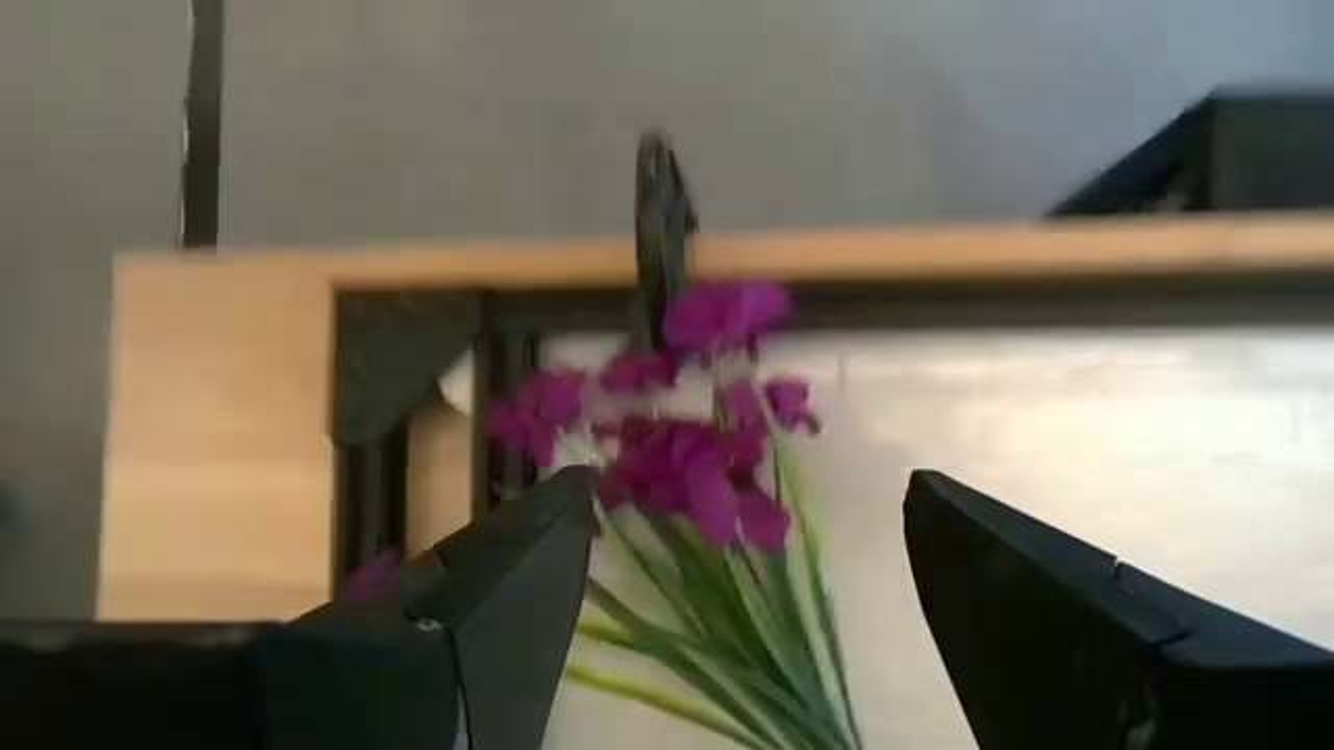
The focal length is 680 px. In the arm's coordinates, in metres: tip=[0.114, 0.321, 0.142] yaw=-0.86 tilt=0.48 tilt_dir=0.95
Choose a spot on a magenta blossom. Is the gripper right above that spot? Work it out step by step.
Magenta blossom: at (720, 319)
Spot straight below the gripper: (748, 481)
Offset right in the image ≈ -0.009 m
Offset up in the image ≈ 0.057 m
Image right, in the arm's axes = (cos(yaw), sin(yaw)) = (cos(-0.86), sin(-0.86)) = (0.652, -0.758)
Image up, in the arm's axes = (-sin(yaw), cos(yaw)) = (0.758, 0.652)
Move = offset right * image right + offset up * image up = -0.009 * (0.652, -0.758) + 0.057 * (0.758, 0.652) = (0.037, 0.044) m
Goal = tip + move = (0.114, 0.321) + (0.037, 0.044) = (0.151, 0.365) m
Length of the move = sqrt(0.037^2 + 0.044^2) = 0.057 m
Lined up (within 0.02 m)? 0.057 >= 0.02, so no
